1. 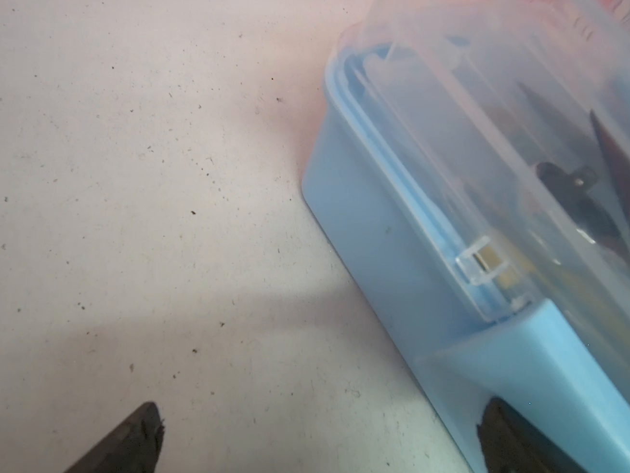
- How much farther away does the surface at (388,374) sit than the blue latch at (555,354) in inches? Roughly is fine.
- around 3 inches
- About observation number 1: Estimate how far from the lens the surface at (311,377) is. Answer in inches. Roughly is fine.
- around 6 inches
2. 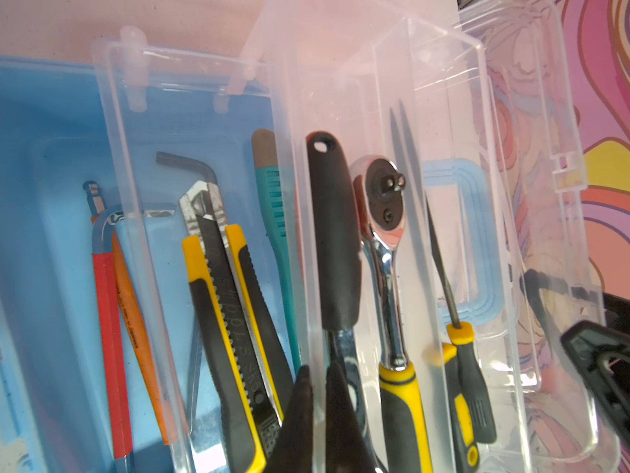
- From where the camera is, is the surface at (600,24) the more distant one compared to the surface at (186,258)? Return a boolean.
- true
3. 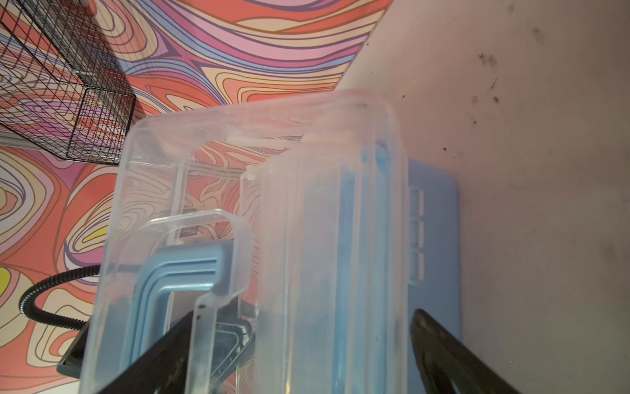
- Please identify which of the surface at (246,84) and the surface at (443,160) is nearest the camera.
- the surface at (443,160)
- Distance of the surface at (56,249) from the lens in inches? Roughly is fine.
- around 28 inches
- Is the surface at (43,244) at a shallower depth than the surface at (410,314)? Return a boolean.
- false
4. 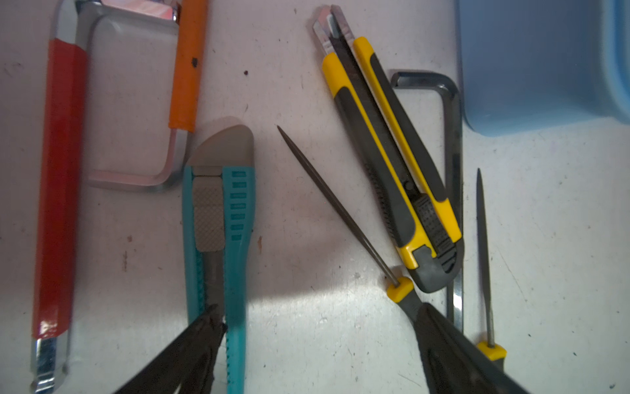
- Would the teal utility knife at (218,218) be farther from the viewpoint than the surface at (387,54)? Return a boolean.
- false
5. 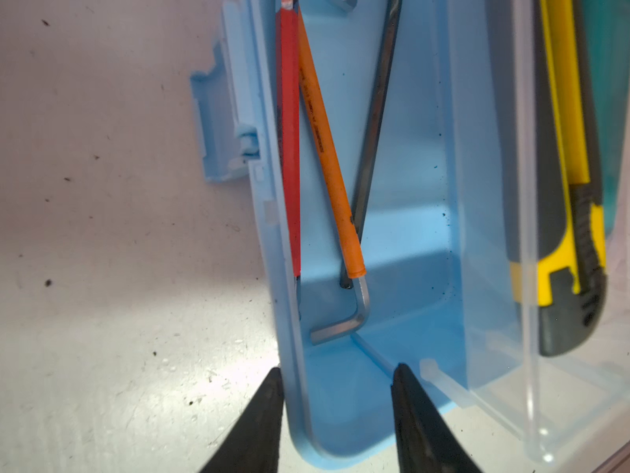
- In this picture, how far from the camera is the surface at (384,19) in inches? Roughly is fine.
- around 6 inches
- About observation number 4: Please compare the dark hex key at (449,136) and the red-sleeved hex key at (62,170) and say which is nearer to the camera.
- the red-sleeved hex key
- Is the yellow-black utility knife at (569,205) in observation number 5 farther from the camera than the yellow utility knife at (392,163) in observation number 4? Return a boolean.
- false
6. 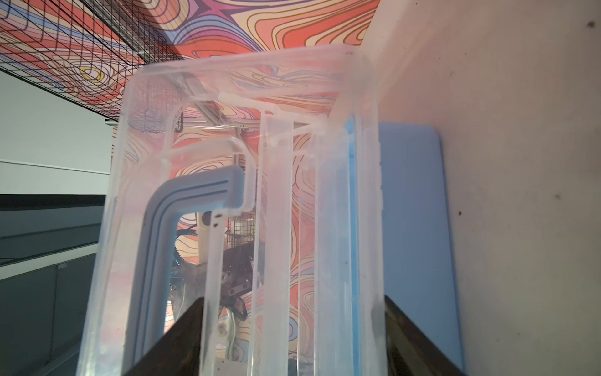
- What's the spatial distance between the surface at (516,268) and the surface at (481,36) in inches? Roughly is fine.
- around 5 inches
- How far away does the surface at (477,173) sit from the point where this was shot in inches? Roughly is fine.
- around 5 inches
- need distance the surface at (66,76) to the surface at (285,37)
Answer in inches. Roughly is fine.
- around 27 inches
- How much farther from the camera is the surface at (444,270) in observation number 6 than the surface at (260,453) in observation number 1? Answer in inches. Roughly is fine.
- 1 inch
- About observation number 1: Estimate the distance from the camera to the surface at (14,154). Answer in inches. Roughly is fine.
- around 6 inches
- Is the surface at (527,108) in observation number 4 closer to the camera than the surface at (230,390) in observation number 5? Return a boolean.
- true
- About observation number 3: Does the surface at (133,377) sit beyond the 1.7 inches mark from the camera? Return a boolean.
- true
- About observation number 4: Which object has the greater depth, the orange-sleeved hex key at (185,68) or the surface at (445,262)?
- the surface at (445,262)
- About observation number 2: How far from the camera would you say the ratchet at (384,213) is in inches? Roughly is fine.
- around 4 inches
